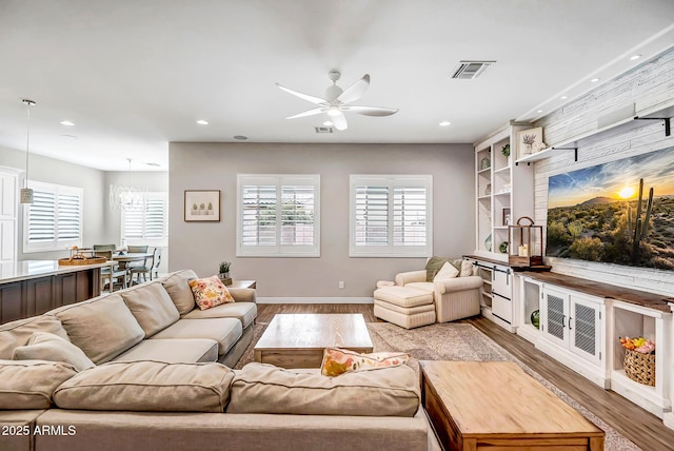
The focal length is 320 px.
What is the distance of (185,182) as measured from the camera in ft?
18.6

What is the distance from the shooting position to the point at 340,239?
5699 millimetres

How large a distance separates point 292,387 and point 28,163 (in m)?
8.29

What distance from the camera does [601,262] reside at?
3184mm

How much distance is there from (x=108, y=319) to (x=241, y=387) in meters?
1.67

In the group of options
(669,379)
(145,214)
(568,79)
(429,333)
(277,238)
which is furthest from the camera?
(145,214)

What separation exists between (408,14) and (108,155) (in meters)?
6.84

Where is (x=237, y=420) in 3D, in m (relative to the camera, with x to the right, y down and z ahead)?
(-0.33, 0.65, 1.05)

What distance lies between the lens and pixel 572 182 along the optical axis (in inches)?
140

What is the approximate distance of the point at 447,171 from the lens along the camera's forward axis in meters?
5.72

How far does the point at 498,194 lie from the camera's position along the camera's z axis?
4879 millimetres

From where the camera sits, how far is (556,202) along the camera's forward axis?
12.5 ft

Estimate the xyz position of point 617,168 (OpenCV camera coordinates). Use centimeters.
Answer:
(267, -55, 302)

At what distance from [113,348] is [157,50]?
239 centimetres

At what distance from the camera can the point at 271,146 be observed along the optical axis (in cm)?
571

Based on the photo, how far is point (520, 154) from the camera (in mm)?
4371

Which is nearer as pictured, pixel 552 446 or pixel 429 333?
pixel 552 446

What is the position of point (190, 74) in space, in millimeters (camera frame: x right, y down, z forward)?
(-1451, -1493, 3137)

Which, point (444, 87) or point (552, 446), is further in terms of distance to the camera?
point (444, 87)

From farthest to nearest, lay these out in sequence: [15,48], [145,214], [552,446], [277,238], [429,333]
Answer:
[145,214]
[277,238]
[429,333]
[15,48]
[552,446]

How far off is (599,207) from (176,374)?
3.88 meters

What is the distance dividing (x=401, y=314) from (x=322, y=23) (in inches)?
138

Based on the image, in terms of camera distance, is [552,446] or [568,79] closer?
[552,446]
